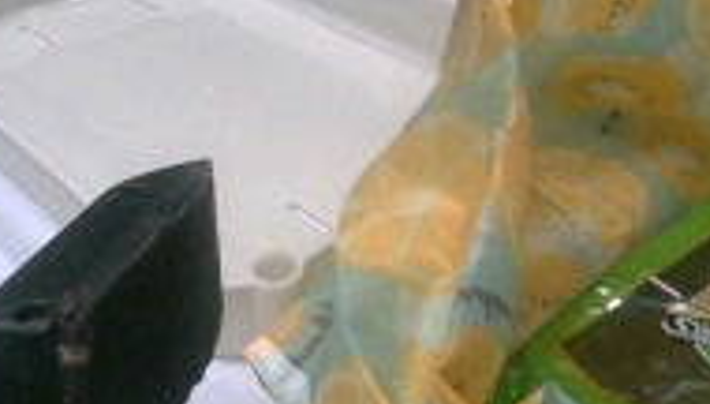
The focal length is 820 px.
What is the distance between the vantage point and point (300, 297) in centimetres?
24.1

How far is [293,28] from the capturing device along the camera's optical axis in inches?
17.92

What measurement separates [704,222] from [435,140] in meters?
0.12

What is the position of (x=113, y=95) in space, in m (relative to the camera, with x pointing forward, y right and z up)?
(0.404, -0.115, 0.052)

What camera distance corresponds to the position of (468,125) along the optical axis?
0.632ft

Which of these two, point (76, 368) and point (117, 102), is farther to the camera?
point (117, 102)

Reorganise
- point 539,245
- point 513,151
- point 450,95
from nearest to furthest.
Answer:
point 513,151
point 450,95
point 539,245

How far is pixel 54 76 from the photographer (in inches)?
16.51

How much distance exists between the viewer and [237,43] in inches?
17.46

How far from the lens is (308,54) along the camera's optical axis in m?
0.43

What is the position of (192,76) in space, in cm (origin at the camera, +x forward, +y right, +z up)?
(41.5, -8.0, 6.3)

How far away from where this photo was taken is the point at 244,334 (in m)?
0.26

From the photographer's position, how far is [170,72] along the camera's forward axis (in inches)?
16.46

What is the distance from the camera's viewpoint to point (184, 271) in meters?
0.09

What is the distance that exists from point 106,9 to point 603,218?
0.34 m

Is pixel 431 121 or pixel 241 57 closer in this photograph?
pixel 431 121

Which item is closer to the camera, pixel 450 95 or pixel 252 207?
pixel 450 95

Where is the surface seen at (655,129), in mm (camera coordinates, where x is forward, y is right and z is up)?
(280, 107, 26)

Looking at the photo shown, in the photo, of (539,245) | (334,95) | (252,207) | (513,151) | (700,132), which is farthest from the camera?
(334,95)

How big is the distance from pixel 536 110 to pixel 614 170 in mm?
36

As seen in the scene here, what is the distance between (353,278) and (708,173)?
17.4 cm

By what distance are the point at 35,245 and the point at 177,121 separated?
3.56 inches

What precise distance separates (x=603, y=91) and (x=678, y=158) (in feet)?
0.17
